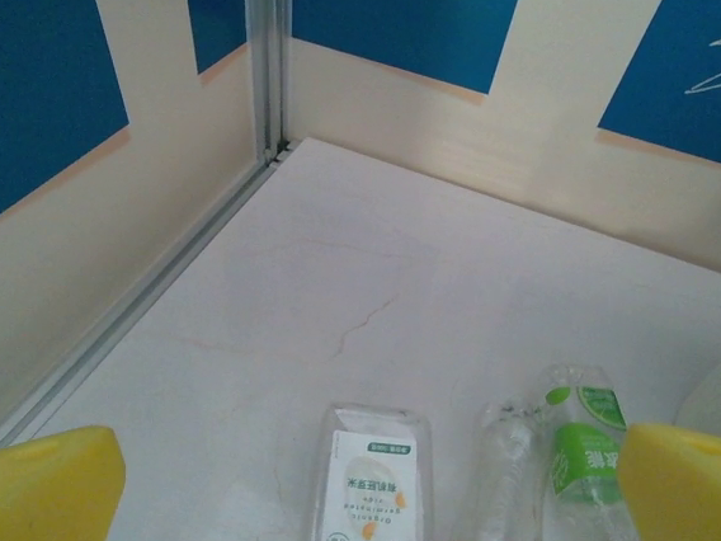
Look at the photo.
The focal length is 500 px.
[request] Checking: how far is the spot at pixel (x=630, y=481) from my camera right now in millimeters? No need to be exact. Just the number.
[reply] 91
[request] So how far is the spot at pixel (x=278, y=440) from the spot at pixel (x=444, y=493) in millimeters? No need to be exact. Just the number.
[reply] 137
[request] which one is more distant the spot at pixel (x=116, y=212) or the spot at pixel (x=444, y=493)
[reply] spot at pixel (x=116, y=212)
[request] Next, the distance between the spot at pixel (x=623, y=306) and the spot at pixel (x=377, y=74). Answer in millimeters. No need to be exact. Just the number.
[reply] 387
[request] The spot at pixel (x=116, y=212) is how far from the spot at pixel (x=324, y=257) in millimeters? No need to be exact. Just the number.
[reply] 210
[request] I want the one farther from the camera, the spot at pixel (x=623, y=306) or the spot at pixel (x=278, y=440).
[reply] spot at pixel (x=623, y=306)
